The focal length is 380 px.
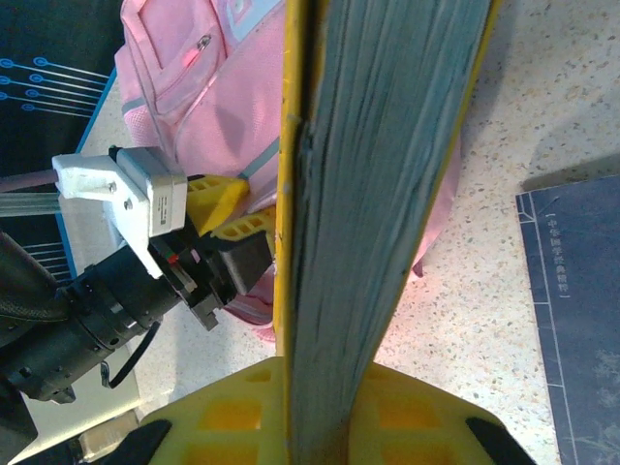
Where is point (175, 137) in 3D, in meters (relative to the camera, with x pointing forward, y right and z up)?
(0.391, -0.140, 0.103)

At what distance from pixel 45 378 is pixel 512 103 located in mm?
334

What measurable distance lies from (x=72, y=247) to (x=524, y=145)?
89.4 centimetres

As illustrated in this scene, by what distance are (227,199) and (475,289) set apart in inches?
7.80

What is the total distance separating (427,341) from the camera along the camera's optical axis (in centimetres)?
28.4

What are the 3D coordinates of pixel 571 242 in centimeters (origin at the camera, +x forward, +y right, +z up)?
(20.7, 14.3, -0.3)

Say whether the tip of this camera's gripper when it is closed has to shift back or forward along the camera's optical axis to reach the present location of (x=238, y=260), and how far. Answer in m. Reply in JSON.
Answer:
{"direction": "forward", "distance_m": 0.167}

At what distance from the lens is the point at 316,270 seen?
0.177 feet

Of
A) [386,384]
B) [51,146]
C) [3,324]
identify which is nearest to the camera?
[386,384]

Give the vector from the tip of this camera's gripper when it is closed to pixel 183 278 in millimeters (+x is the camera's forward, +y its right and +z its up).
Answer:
(153, -84, 7)

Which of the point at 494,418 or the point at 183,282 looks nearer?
the point at 494,418

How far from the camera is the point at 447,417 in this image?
0.06m

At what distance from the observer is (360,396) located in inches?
2.73

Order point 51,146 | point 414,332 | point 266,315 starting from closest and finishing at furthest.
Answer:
point 414,332
point 266,315
point 51,146

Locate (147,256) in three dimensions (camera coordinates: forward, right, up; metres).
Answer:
(0.240, -0.104, -0.013)

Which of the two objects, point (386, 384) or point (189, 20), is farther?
point (189, 20)

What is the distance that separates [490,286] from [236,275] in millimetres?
171

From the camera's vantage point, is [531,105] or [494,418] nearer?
[494,418]

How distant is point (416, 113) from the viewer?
0.168 ft

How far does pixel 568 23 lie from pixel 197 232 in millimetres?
266

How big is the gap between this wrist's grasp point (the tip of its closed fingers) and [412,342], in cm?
21.9

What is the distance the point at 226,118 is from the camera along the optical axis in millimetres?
325

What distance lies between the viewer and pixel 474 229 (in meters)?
0.25

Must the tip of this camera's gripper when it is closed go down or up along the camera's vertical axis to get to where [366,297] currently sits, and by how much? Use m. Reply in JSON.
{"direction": "up", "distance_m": 0.025}

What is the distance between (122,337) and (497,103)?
0.942 feet

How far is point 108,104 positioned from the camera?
2.043 ft

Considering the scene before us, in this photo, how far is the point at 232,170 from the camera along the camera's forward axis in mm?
329
